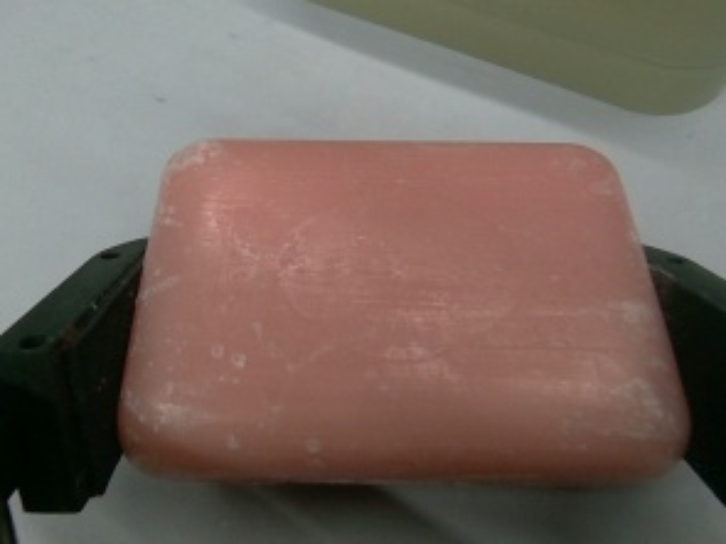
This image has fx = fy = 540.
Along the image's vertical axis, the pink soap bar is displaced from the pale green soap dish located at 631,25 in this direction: down.
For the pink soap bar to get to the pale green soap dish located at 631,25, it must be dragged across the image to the right.
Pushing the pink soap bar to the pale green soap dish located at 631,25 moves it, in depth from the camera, farther
